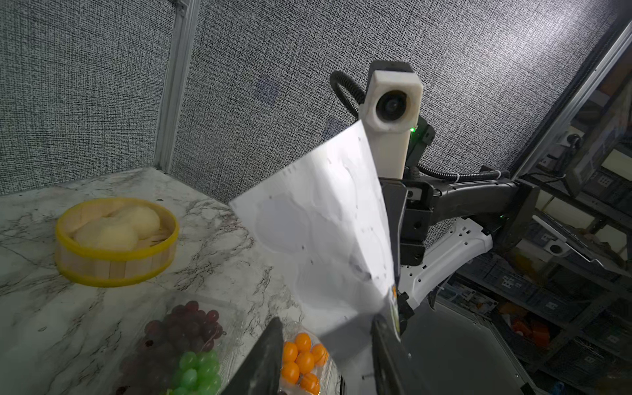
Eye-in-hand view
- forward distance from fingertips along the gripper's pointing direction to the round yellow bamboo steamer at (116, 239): 221 millimetres.
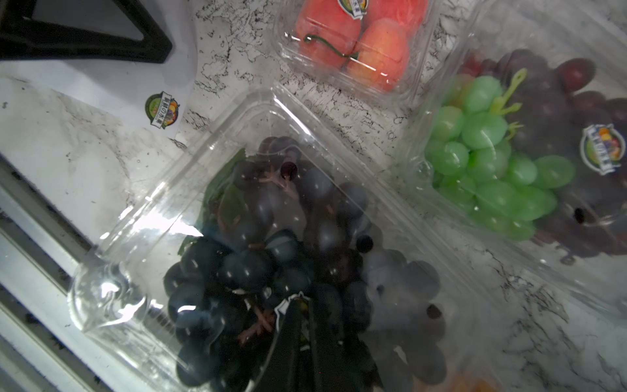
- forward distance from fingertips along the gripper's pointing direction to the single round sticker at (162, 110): 106 millimetres.
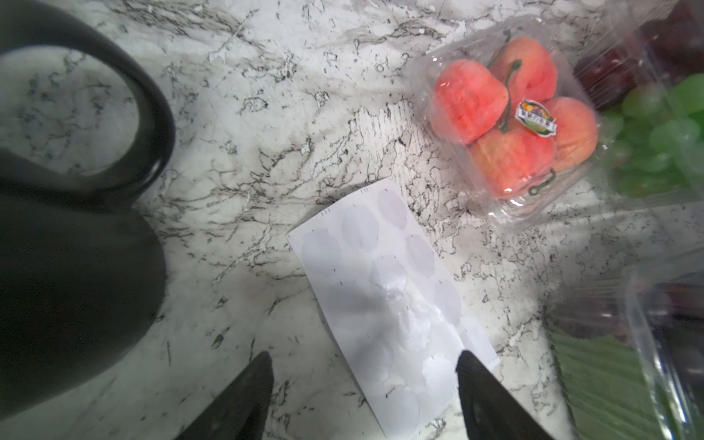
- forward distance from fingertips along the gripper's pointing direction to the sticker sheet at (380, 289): 41 millimetres.
